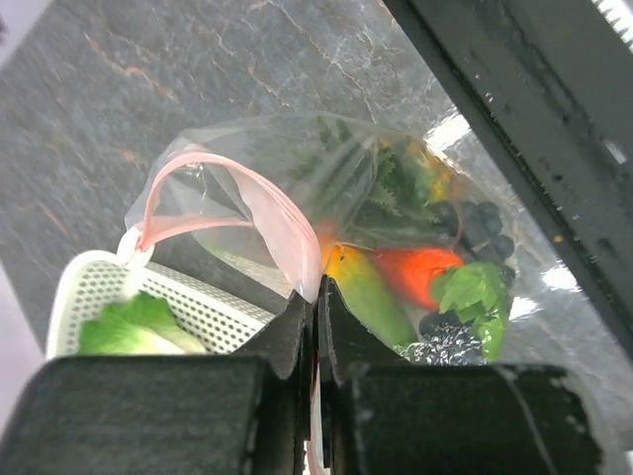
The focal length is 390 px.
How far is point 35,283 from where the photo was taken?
613 mm

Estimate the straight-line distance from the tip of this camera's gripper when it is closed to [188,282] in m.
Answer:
0.336

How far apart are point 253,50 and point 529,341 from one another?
42.6 centimetres

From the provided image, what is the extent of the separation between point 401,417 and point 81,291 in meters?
0.544

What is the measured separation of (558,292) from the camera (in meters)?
0.351

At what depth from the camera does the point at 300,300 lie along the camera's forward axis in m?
0.118

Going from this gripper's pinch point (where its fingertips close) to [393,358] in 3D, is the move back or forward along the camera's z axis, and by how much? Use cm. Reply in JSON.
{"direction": "back", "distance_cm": 7.1}

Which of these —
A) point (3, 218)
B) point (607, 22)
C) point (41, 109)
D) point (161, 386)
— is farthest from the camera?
point (3, 218)

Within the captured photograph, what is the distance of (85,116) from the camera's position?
54.9 centimetres

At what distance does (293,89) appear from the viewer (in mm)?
431

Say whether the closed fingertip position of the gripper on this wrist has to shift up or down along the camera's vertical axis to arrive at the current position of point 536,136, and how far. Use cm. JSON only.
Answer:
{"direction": "up", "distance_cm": 11.2}

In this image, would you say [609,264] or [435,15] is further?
[435,15]

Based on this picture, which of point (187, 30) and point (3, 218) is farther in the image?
point (3, 218)

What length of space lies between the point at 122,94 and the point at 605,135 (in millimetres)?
560

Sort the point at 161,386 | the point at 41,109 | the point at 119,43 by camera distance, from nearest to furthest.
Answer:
the point at 161,386, the point at 119,43, the point at 41,109

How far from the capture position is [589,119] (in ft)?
1.086

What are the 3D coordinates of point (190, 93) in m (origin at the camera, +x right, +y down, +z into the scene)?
(-0.164, -0.181, 0.481)

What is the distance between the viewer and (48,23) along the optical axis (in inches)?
22.13

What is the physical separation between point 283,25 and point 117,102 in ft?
0.855

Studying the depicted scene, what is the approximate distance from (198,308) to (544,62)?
456 mm

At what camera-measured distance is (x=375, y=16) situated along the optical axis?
393mm

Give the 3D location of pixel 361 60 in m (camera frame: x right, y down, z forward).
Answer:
(0.041, -0.185, 0.402)

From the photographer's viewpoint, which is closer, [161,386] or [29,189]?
[161,386]

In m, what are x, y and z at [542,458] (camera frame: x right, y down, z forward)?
(0.017, 0.017, 0.030)

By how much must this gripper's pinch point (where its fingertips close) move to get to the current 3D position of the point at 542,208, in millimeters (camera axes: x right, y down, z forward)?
(204, -47, 204)

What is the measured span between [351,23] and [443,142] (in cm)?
16.0

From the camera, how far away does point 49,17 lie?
1.839 ft
